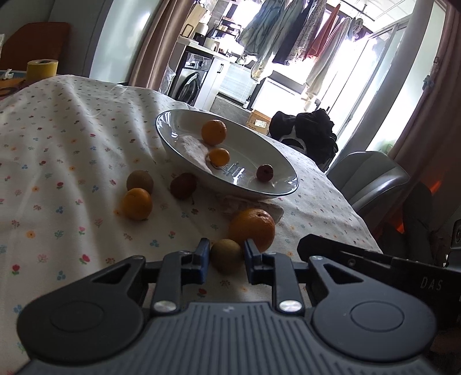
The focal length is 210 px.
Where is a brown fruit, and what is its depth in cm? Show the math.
Pixel: (183, 185)
Opposite edges: (171, 193), (196, 178)
Span in the image = √((196 - 171)² + (193 - 178)²) = 29 px
Real span ≈ 2.8 cm
Depth = focal length · real span / span in the image = 210 · 2.8 / 29 = 20.3 cm
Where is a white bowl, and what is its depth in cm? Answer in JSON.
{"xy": [250, 151], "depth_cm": 34.6}
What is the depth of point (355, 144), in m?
1.144
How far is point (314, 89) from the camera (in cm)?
175.0
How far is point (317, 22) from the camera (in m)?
1.409
